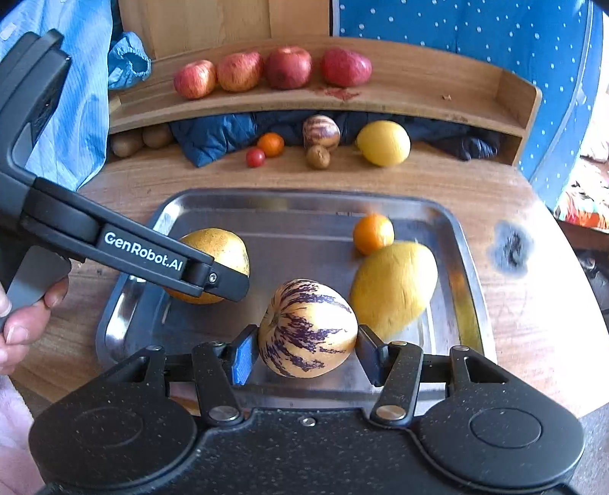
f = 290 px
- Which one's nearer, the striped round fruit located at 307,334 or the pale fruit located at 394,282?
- The striped round fruit
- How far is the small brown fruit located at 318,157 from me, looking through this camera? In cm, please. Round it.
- 31 cm
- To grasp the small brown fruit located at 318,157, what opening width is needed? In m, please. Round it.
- 0.03 m
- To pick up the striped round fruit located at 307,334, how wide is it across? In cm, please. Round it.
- 4 cm
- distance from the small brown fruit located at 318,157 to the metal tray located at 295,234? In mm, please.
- 109 mm
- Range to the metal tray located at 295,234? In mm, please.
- 254 mm
